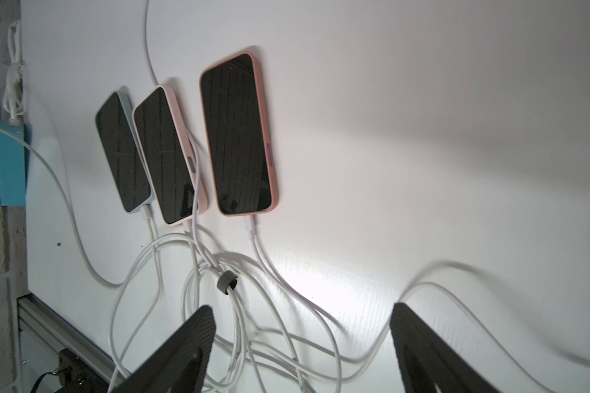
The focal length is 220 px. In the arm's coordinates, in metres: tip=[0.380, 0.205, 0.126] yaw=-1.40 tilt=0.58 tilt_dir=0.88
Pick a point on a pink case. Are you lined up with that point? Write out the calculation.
Pink case: at (182, 131)
Where the gripper would land: (355, 248)
Error right in the picture ≈ -0.208 m
Error up in the picture ≈ 0.113 m
Picture right, in the arm's axes = (cos(yaw), sin(yaw)) = (cos(-1.40), sin(-1.40)) = (0.170, -0.985)
Picture up, in the arm's axes = (-sin(yaw), cos(yaw)) = (0.985, 0.170)
Move = error right × picture right + error up × picture up = -0.208 × (0.170, -0.985) + 0.113 × (0.985, 0.170) = (0.076, 0.224) m
Target = tip + move = (0.380, 0.205) + (0.076, 0.224) = (0.456, 0.429) m
Length of the move = √(0.076² + 0.224²) = 0.237 m
Lined up (within 0.02 m)? 0.237 ≥ 0.02, so no
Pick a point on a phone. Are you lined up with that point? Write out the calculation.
Phone: at (230, 82)
Where the gripper would land: (355, 248)
Error right in the picture ≈ -0.132 m
Error up in the picture ≈ 0.155 m
Picture right, in the arm's axes = (cos(yaw), sin(yaw)) = (cos(-1.40), sin(-1.40)) = (0.170, -0.985)
Picture up, in the arm's axes = (-sin(yaw), cos(yaw)) = (0.985, 0.170)
Move = error right × picture right + error up × picture up = -0.132 × (0.170, -0.985) + 0.155 × (0.985, 0.170) = (0.130, 0.156) m
Target = tip + move = (0.380, 0.205) + (0.130, 0.156) = (0.510, 0.361) m
Length of the move = √(0.130² + 0.156²) = 0.203 m
Lined up (within 0.02 m)? 0.203 ≥ 0.02, so no
